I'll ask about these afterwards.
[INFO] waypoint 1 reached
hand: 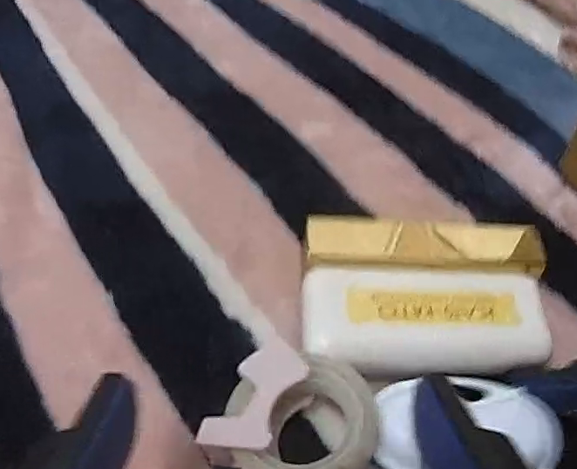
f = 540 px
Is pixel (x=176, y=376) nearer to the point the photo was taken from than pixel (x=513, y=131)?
Yes

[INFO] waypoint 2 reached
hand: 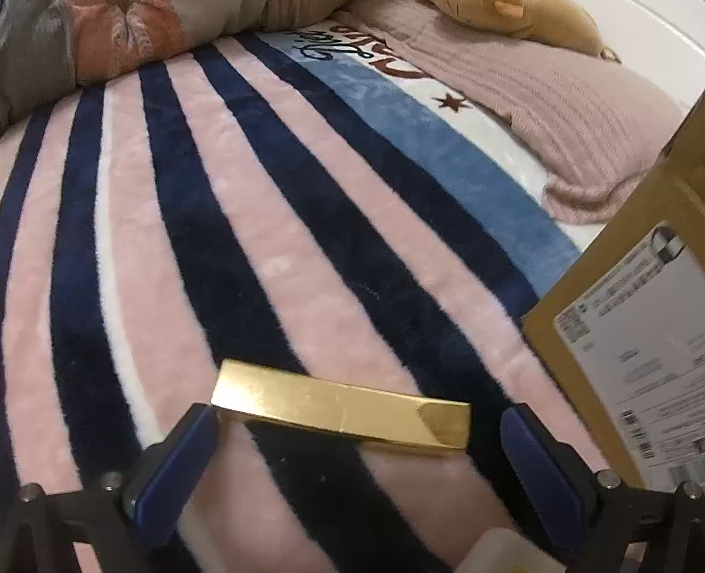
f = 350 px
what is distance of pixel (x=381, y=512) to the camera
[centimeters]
10.2 cm

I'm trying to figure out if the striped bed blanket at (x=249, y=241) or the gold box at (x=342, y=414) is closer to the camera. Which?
The gold box

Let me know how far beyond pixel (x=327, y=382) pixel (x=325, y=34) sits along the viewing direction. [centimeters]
26.9 cm

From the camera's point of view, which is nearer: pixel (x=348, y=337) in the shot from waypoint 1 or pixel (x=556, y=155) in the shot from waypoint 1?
Pixel (x=348, y=337) in the shot from waypoint 1

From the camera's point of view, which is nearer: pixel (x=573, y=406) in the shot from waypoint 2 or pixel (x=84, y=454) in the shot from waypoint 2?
Pixel (x=84, y=454) in the shot from waypoint 2

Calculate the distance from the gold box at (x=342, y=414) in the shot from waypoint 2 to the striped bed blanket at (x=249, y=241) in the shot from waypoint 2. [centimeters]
9.3 cm

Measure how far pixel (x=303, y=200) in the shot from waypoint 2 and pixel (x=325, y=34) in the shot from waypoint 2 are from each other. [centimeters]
36.7 cm

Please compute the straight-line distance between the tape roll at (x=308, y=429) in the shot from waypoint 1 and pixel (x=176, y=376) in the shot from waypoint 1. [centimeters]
4.4 cm

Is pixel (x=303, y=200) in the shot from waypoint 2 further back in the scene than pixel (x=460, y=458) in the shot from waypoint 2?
Yes

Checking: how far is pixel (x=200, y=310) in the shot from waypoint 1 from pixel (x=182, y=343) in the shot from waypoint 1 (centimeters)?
1.4 cm

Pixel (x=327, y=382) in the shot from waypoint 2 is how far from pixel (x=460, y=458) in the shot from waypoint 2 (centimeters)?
6.0 cm

